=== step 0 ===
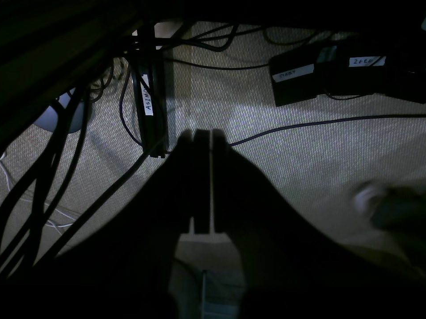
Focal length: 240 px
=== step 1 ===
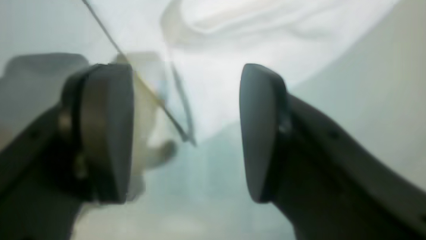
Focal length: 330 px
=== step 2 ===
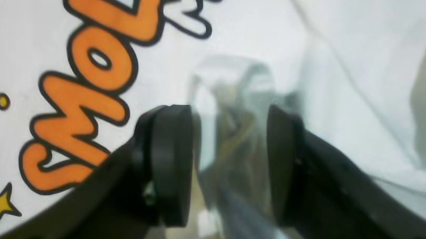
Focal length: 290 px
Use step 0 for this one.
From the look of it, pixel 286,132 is 64.5cm from the camera.
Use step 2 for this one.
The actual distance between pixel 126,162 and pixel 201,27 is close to 9.2cm.
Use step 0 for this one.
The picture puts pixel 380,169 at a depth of 69.0cm.
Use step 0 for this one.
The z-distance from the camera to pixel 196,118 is 66.1cm.
